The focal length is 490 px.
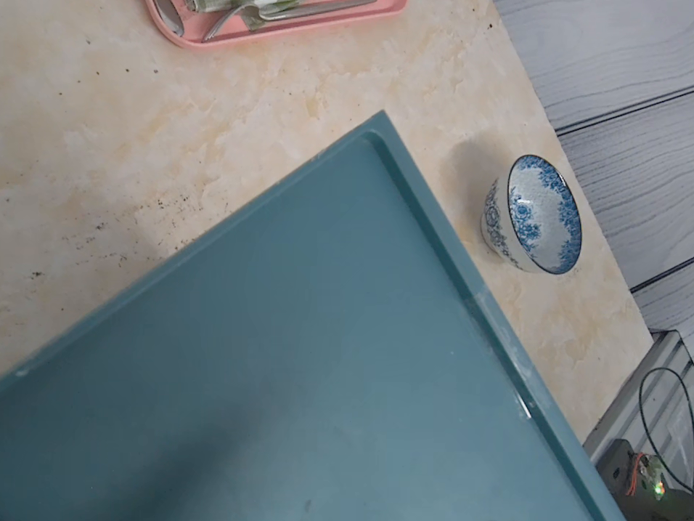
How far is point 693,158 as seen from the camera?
681mm

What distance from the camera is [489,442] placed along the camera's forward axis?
0.165 metres

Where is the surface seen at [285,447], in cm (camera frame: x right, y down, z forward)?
(-1.7, 4.6, 12.7)

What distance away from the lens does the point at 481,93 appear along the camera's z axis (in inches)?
24.33

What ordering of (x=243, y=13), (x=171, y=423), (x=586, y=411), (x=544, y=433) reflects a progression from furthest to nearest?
(x=586, y=411) → (x=243, y=13) → (x=544, y=433) → (x=171, y=423)

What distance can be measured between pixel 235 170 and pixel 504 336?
0.887ft

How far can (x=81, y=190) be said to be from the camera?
1.002 ft

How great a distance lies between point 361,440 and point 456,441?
0.033 metres

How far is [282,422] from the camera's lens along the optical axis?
0.128 metres

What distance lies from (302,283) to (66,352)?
0.066 m

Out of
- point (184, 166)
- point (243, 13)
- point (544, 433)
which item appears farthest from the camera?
point (243, 13)

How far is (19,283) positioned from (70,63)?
0.154 meters

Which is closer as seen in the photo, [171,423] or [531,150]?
[171,423]

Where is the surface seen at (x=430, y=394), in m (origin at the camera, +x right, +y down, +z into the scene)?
(0.023, 0.038, 0.157)

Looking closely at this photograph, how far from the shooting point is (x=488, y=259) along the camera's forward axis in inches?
22.07

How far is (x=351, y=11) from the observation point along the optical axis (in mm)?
505

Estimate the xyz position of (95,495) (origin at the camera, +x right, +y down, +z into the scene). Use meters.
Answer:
(-0.055, 0.048, 0.097)

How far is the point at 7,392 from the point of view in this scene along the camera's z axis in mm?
91

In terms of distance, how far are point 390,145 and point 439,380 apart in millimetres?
70

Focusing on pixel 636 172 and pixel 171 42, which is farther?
pixel 636 172

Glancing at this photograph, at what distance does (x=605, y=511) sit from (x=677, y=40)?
2.042 feet

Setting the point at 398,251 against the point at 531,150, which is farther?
the point at 531,150

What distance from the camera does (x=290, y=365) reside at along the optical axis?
0.438 ft
